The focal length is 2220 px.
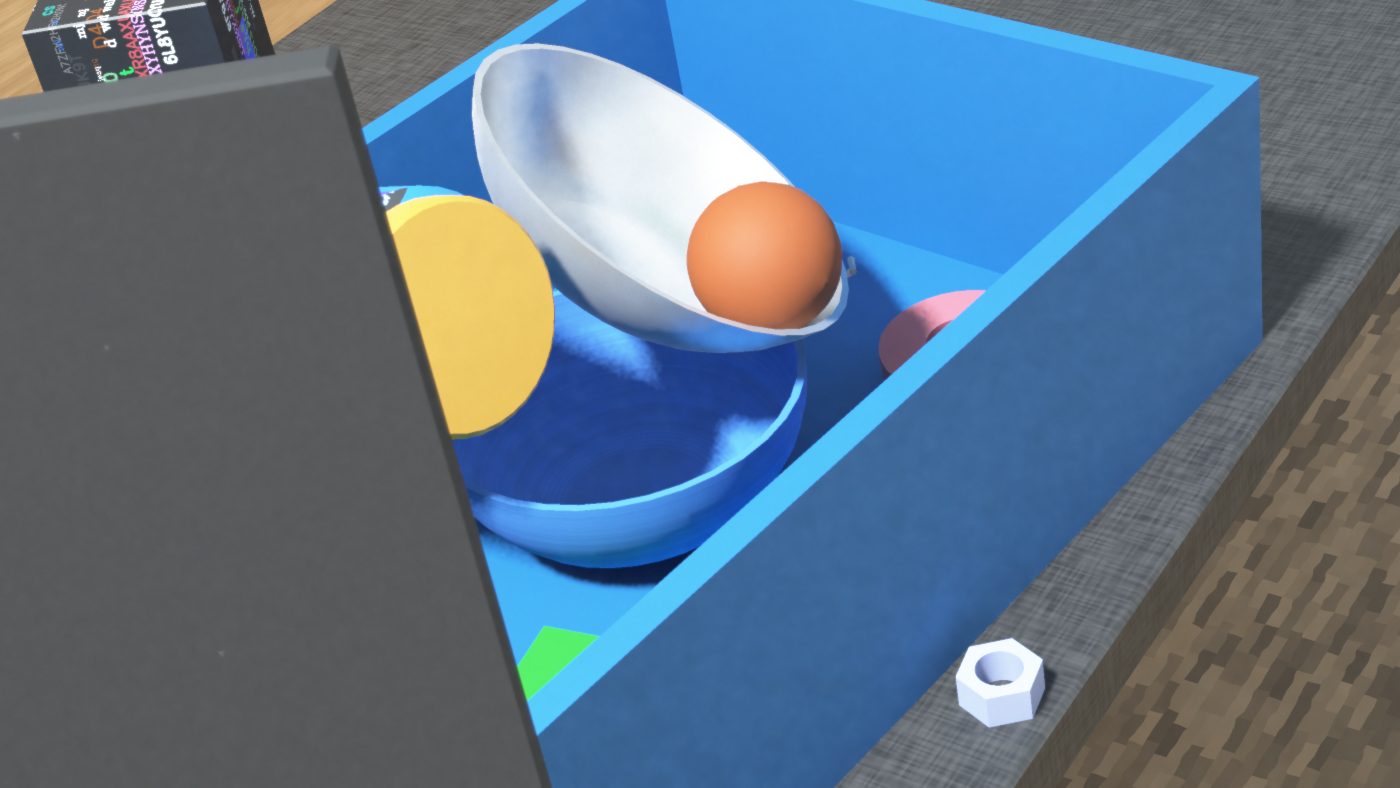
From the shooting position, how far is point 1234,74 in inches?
32.16

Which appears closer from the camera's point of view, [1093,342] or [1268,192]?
[1093,342]

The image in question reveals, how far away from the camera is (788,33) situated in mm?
949

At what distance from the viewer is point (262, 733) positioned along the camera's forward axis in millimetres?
383

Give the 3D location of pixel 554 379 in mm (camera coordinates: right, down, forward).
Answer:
(-58, -6, 887)

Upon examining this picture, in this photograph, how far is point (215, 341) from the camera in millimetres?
334

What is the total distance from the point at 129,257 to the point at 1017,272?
1.492 feet

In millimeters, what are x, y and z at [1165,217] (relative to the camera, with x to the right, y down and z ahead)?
(166, -63, 789)

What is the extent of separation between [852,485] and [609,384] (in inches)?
8.92

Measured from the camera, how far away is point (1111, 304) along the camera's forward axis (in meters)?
0.777

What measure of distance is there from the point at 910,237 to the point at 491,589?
61.9cm

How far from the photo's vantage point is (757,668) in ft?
2.209

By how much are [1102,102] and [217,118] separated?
591 millimetres

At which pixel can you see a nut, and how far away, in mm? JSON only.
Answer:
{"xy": [1004, 697], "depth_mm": 732}

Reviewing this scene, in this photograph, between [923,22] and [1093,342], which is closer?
[1093,342]

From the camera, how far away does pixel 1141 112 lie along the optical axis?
843mm

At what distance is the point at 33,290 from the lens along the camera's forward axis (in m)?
0.328

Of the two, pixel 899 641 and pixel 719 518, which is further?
pixel 719 518
